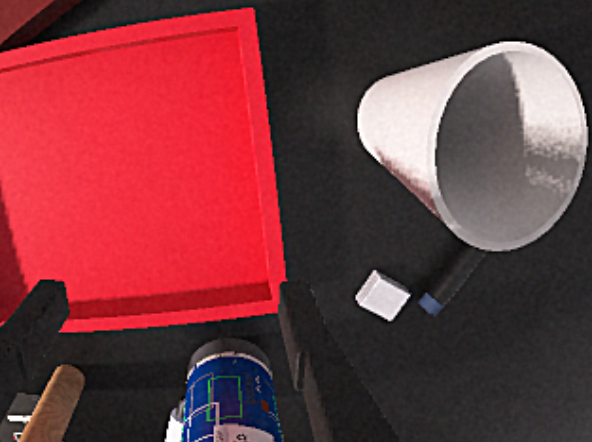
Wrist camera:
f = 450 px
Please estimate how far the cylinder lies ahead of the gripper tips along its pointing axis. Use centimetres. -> 5.0 cm
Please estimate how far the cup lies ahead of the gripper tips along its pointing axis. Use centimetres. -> 6.4 cm
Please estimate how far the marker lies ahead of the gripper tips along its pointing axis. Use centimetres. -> 9.3 cm
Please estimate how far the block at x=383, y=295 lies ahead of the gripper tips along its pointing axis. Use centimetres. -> 9.4 cm
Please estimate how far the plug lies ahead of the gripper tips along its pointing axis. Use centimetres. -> 8.8 cm
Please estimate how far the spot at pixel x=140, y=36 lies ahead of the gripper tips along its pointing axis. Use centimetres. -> 8.5 cm
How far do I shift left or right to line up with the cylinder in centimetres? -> left by 7.7 cm
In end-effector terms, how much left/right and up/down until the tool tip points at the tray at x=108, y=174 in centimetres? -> left by 4.3 cm and up by 1.4 cm
